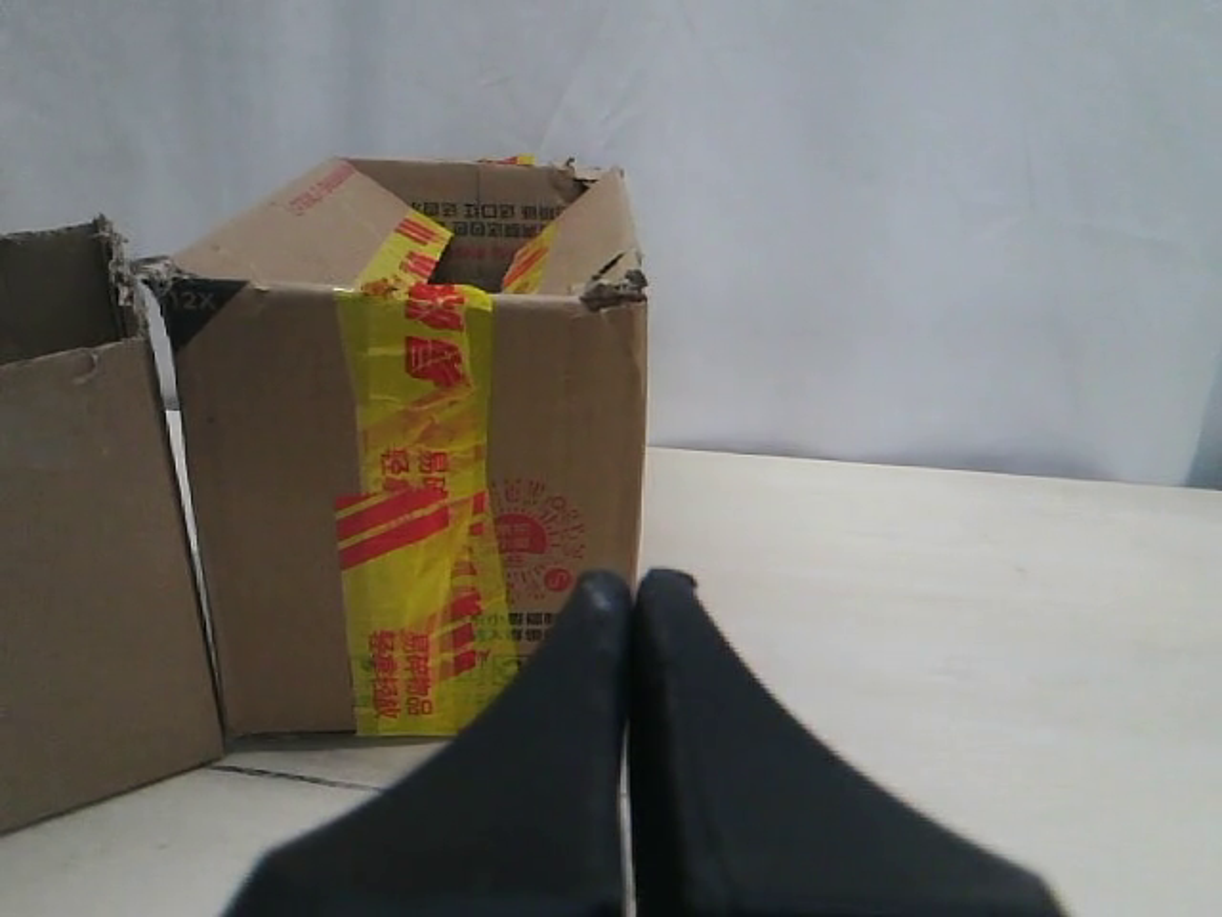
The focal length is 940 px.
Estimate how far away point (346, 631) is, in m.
0.369
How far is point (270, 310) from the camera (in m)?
0.324
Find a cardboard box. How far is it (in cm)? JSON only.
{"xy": [75, 574], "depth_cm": 33.1}
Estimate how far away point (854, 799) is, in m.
0.068
